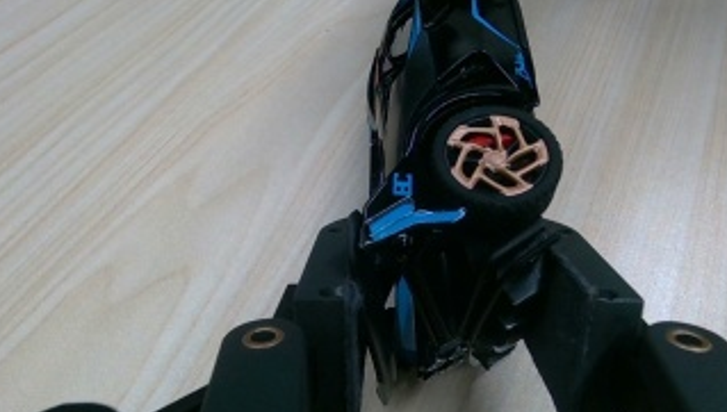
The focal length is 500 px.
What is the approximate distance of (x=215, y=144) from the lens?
17.7cm

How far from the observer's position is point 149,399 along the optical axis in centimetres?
12.9

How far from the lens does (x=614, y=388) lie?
0.225 ft

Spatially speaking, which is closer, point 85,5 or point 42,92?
point 42,92

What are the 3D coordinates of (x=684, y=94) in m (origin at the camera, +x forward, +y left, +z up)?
(0.174, -0.118, 0.041)

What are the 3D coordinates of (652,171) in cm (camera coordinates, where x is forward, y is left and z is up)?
(15.6, -9.5, 1.1)

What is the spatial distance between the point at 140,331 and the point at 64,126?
0.302 feet

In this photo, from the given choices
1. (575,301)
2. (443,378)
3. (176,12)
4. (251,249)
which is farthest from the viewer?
(176,12)

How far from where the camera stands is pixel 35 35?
221 millimetres

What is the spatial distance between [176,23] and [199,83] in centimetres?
4.1

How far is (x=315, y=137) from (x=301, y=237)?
4.1 centimetres

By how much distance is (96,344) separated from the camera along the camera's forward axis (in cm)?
13.8

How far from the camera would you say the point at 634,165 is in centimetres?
15.7

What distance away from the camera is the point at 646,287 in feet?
0.436

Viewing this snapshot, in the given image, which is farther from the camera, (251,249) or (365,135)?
(365,135)

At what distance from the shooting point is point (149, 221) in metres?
0.160

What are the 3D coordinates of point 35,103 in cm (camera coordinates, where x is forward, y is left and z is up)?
(19.6, 12.3, 3.8)

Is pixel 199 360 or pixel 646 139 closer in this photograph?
pixel 199 360

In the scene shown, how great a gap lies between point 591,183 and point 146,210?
0.469 feet

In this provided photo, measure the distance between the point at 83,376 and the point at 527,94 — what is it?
0.130m

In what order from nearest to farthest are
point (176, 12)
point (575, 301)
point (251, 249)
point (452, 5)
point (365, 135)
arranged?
point (575, 301), point (452, 5), point (251, 249), point (365, 135), point (176, 12)

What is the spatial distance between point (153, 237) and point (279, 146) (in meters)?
0.050

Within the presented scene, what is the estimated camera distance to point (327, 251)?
0.277ft
